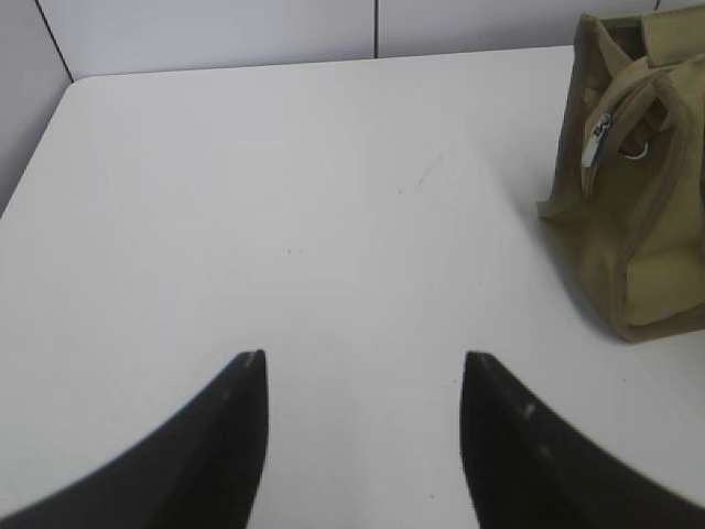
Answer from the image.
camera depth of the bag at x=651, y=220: 33.8 cm
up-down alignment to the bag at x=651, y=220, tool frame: down by 3.4 cm
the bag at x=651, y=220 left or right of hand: right
